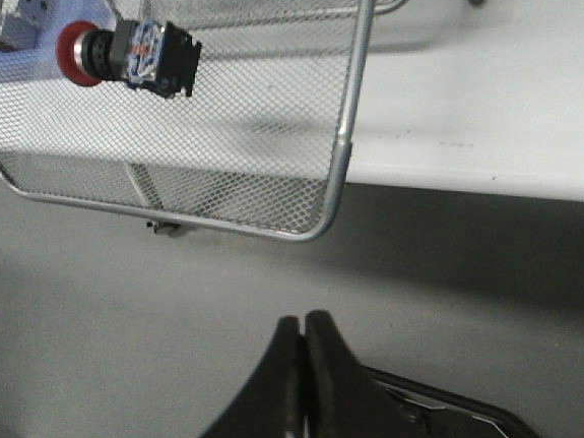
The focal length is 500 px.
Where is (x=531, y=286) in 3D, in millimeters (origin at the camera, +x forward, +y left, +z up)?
(940, -450, -126)

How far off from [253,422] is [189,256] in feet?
4.276

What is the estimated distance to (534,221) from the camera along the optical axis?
95.7 centimetres

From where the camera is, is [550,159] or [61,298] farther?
[61,298]

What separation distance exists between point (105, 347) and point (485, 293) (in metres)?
1.038

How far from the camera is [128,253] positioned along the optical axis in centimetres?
144.9

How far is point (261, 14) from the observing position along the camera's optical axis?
13.81 inches

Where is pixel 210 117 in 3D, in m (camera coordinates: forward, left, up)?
(0.388, 0.063, 0.078)

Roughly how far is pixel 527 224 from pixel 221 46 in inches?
30.66

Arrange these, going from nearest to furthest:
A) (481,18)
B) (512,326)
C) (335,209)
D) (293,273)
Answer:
(335,209) < (481,18) < (512,326) < (293,273)

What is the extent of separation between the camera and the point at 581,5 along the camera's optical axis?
11.06 inches

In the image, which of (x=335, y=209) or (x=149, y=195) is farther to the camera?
(x=149, y=195)

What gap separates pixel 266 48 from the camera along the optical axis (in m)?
0.367

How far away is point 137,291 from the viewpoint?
1409 mm

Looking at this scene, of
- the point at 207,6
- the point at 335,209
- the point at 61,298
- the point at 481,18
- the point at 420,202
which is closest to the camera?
the point at 335,209

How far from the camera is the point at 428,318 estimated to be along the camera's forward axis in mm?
1023

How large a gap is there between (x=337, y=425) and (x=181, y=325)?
131.0 cm

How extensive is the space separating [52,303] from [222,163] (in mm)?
1404

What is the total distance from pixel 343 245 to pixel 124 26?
91.9 centimetres

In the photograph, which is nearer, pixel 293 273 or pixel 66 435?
pixel 293 273

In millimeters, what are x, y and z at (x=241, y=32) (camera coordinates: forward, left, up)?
(380, 38, 141)

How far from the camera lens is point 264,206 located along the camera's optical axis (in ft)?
0.840

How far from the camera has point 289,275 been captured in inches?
47.06
